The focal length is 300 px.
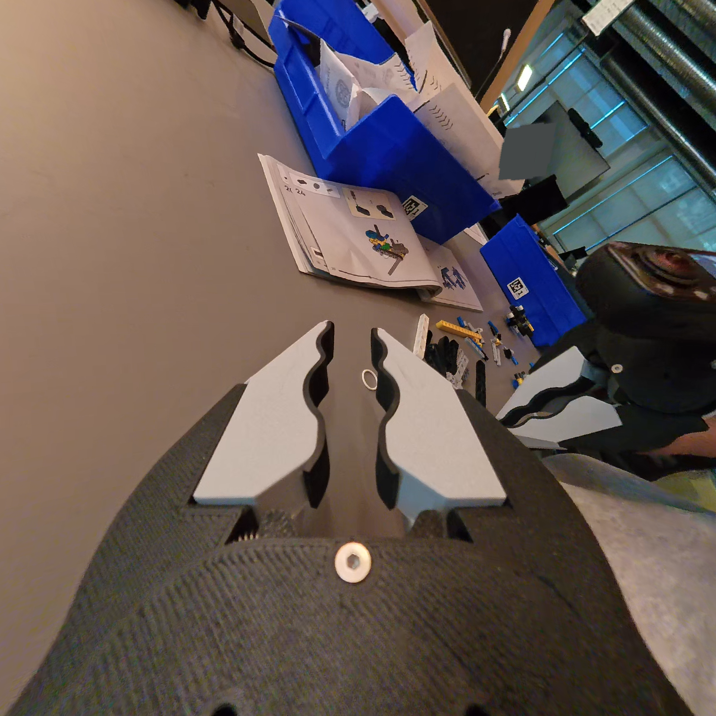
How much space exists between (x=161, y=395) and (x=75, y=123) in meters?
0.155

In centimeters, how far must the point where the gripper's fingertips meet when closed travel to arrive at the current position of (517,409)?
17.0

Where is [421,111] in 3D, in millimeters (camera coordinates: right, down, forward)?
(58, -227, 276)

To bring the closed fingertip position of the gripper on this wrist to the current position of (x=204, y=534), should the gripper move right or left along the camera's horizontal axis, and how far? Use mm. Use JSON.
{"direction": "left", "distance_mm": 29}

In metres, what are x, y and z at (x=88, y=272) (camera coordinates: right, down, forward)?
(-0.115, -0.036, 0.128)

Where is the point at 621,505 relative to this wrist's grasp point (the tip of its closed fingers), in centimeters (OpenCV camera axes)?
(19.5, 12.4, 6.9)

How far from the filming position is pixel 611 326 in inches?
5.19

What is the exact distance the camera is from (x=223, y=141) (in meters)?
0.235

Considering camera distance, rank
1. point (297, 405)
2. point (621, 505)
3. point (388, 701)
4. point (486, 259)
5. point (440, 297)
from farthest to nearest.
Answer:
point (486, 259) > point (440, 297) > point (621, 505) > point (297, 405) > point (388, 701)

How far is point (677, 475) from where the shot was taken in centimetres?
304.7

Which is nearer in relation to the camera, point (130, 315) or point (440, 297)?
point (130, 315)

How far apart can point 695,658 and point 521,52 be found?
0.717 meters

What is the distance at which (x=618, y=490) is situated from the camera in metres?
0.233

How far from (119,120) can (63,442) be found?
0.619ft

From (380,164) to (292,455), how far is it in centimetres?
32.5

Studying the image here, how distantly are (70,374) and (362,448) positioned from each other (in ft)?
0.467

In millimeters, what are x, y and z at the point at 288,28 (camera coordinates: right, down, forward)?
(-72, -340, 310)

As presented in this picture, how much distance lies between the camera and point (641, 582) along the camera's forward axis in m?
0.180

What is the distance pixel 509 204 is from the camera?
2338 mm

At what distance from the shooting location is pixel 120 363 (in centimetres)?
12.2

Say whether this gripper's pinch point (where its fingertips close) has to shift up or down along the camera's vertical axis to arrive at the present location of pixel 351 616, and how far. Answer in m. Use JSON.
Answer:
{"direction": "down", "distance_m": 0.052}

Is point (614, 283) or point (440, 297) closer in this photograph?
point (614, 283)

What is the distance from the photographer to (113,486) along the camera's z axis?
0.340ft

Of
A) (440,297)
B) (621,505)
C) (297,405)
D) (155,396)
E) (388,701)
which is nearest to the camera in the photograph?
(388,701)

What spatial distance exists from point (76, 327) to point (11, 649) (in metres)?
0.097

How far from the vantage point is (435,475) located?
69 millimetres

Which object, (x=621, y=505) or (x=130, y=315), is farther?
(x=621, y=505)
